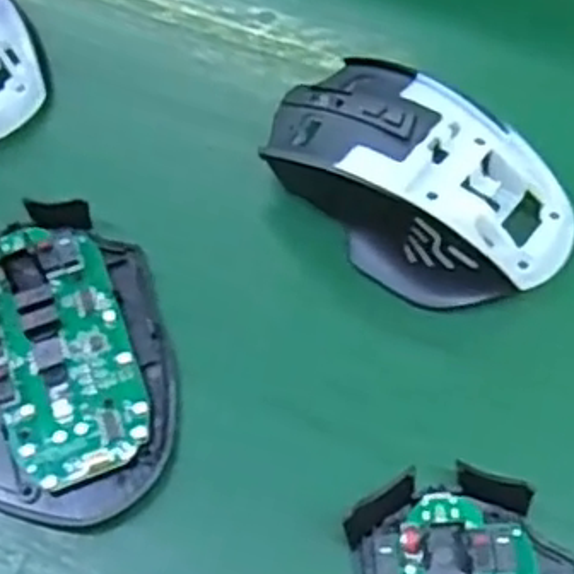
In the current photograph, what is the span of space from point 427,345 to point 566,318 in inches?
1.90

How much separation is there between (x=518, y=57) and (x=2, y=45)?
209 millimetres

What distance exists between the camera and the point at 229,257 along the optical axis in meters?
0.356

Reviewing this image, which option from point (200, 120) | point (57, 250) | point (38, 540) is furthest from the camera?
point (200, 120)

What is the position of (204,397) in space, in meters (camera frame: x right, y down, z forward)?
(-0.027, 0.037, 0.328)

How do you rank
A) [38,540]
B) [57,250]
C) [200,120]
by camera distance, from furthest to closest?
[200,120], [57,250], [38,540]

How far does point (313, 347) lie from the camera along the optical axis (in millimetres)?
334

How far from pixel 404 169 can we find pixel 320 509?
11.5 cm

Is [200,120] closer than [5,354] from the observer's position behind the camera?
No

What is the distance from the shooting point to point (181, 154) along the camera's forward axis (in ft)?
1.255

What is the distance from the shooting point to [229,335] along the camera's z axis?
0.338 metres

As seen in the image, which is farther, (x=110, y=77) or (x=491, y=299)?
(x=110, y=77)

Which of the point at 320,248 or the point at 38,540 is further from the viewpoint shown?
the point at 320,248

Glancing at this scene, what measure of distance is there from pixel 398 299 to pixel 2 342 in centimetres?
13.5

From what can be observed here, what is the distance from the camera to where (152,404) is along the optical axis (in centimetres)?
32.4

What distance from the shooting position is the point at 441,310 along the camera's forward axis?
0.335 meters

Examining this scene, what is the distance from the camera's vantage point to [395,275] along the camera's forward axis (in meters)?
0.340

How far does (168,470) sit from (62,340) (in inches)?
2.26

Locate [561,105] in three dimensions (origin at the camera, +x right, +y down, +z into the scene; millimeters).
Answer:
(109, -73, 382)

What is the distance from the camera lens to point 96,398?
0.325m

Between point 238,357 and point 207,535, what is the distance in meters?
0.060

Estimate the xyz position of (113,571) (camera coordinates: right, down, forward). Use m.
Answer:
(-0.053, 0.088, 0.306)

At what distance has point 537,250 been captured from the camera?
1.096 feet
